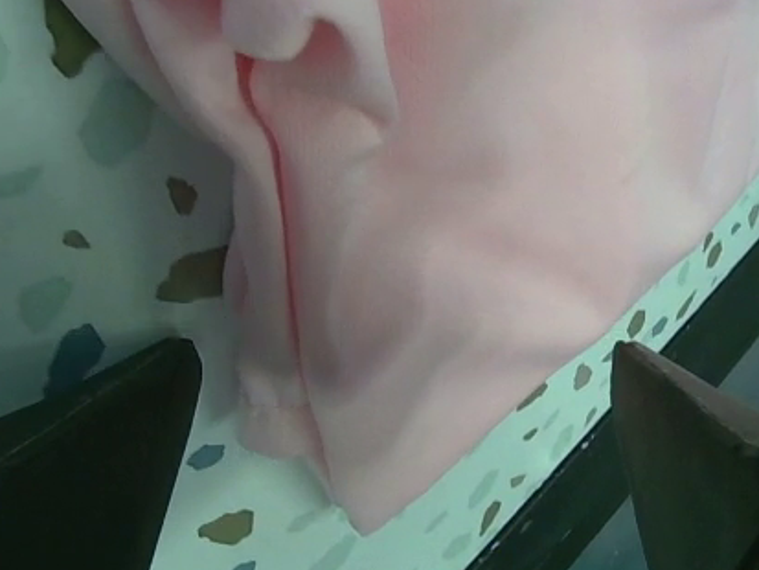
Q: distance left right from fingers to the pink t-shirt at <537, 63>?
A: 3.0 centimeters to the right, approximately.
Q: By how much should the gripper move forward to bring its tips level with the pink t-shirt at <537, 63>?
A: About 5.2 centimeters, forward only.
